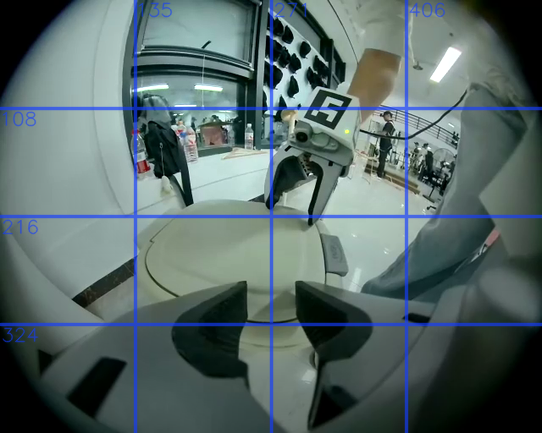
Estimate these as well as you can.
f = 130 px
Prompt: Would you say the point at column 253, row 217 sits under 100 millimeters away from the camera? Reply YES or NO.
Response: NO

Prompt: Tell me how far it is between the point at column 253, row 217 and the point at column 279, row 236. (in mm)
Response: 48

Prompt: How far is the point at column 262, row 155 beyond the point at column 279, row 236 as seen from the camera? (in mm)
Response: 810

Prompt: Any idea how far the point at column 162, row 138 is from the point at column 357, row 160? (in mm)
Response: 3141

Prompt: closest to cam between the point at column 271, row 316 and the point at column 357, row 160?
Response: point at column 271, row 316

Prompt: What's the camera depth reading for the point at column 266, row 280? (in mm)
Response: 98

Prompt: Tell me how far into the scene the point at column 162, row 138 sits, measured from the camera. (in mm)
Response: 371

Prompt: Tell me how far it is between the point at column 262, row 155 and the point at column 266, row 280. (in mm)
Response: 1019

